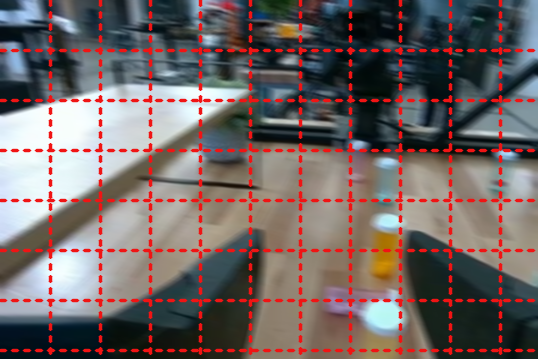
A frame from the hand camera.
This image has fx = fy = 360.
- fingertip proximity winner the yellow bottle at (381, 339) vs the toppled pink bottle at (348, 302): the yellow bottle
